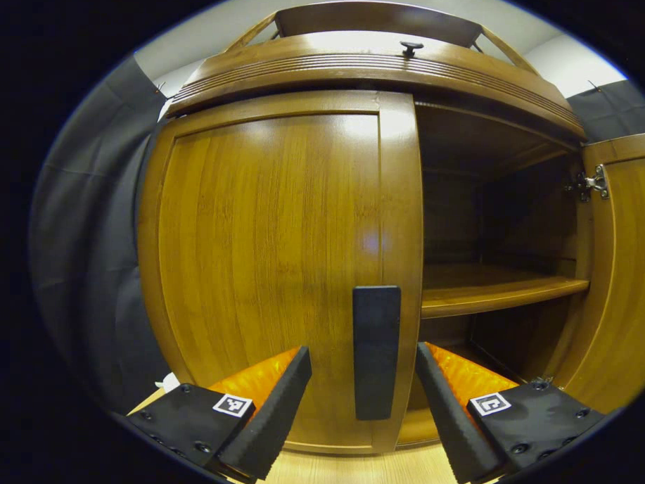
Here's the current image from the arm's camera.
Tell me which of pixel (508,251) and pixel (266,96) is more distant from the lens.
pixel (508,251)

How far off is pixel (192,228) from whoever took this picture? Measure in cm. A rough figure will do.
18 centimeters

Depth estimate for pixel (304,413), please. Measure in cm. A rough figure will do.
18 centimeters

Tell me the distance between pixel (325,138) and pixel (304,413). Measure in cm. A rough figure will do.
31 centimeters

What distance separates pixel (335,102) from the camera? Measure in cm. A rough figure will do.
16 centimeters

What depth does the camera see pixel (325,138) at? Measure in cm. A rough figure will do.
16 centimeters

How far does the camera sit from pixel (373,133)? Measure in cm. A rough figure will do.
16 centimeters

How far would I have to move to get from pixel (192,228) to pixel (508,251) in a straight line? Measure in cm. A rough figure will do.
50 centimeters

